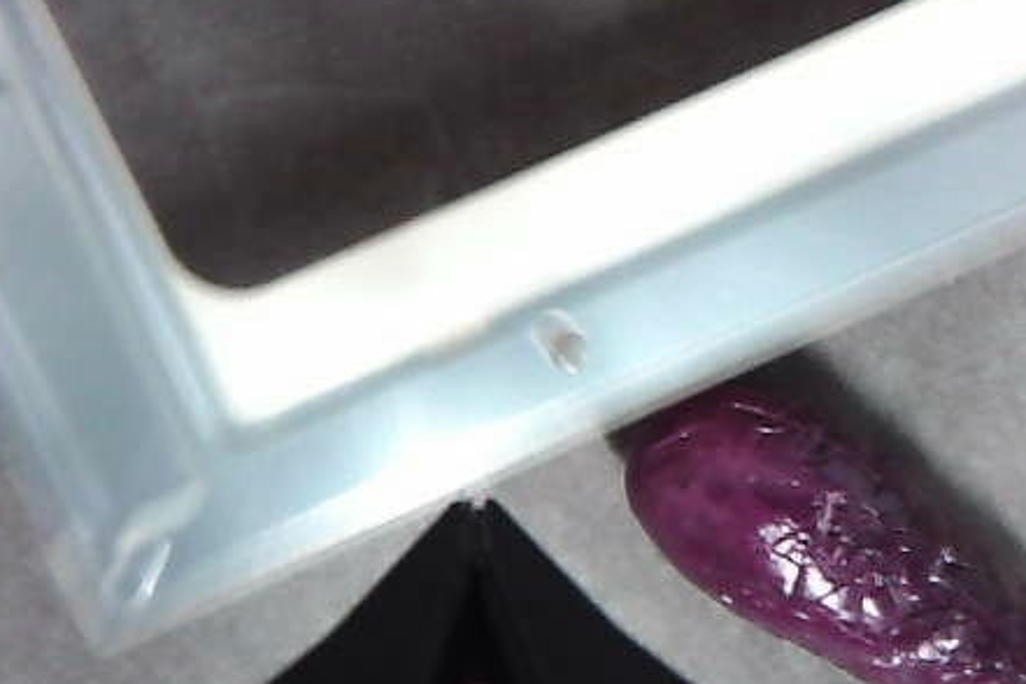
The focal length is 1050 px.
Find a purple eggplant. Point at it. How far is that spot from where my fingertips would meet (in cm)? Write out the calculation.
Where the fingertips would meet: at (482, 576), depth ≈ 12.3 cm
Purple eggplant: at (768, 508), depth ≈ 19.3 cm
Ahead = object depth - fingertip depth = 19.3 - 12.3 = 7.0 cm
Right of the fingertips ≈ 5.3 cm
Down from the fingertips ≈ 0.4 cm
Distance = sqrt(ahead^2 + right^2 + down^2) = sqrt(7.0^2 + 5.3^2 + 0.4^2) = 8.8 cm
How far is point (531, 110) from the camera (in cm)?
21.0
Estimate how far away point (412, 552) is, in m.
0.113
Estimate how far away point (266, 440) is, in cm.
16.9
